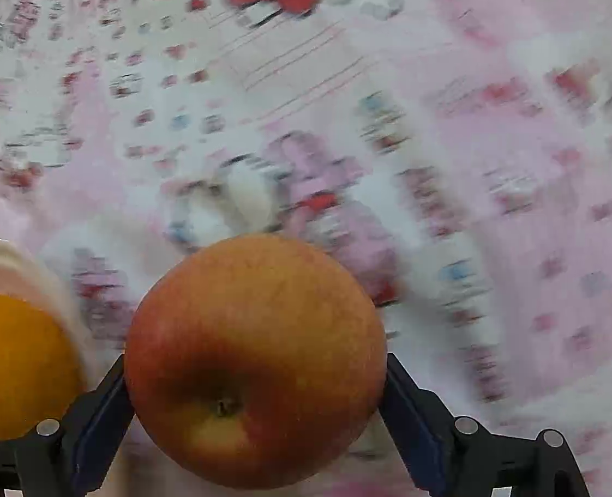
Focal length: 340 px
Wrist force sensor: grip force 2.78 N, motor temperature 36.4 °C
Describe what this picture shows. A dark gripper is around a reddish-orange, apple-like fruit above a pink and white patterned cloth, with part of an orange round object at the left edge.
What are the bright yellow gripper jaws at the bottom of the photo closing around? A round fruit, but the jaws are dark, not yellow.
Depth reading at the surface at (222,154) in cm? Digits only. 13.9
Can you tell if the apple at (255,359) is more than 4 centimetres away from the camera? Yes
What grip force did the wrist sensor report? The reported grip force was 2.78 N.
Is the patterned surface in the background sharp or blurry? Blurry.
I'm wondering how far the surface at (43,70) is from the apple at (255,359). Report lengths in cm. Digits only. 25.3
